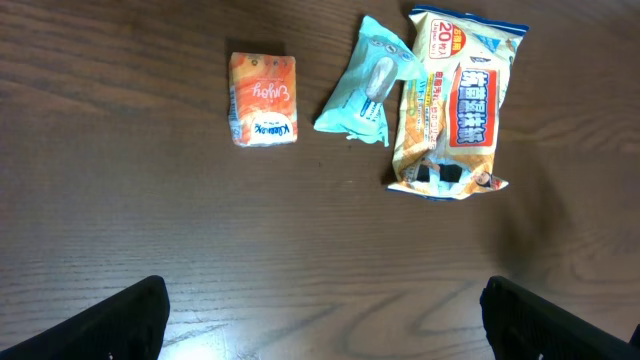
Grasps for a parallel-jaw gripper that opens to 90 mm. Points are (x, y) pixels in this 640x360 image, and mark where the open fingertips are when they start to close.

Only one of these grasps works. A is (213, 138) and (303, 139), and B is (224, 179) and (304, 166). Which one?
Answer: A

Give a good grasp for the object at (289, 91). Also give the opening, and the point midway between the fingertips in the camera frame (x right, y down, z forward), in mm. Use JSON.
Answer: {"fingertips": [[215, 101], [299, 107]], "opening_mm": 76, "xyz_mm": [-56, -67, 288]}

